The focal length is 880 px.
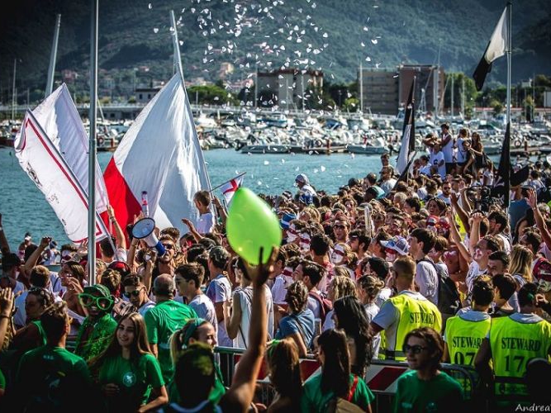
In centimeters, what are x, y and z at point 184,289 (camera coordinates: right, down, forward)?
(-73, 67, 707)

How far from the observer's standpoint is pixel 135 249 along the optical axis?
33.2 feet

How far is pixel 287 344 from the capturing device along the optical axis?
16.3 feet

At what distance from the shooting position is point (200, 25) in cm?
1786

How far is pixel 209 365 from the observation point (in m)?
4.22

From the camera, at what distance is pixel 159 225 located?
44.6 feet

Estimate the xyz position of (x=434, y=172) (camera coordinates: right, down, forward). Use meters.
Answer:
(3.67, -0.79, 20.27)

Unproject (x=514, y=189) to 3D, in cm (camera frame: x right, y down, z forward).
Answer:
(431, -31, 1581)

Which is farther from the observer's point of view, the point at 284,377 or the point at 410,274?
the point at 410,274

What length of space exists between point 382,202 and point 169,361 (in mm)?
7874

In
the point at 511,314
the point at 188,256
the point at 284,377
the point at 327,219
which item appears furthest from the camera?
the point at 327,219

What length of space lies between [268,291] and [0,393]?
2238 millimetres

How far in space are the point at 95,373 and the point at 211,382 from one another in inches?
79.8

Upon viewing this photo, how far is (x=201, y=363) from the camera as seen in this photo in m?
4.20

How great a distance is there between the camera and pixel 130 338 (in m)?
5.76

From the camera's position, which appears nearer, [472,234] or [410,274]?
[410,274]

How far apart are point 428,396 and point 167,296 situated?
240cm

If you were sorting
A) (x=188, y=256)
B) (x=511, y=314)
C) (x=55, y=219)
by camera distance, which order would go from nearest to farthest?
1. (x=511, y=314)
2. (x=188, y=256)
3. (x=55, y=219)

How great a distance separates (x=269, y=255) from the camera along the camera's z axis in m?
4.34

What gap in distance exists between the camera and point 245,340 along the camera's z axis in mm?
7175

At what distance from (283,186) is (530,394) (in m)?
43.6

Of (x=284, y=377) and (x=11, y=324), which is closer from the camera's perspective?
(x=284, y=377)

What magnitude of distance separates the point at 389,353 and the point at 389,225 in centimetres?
408
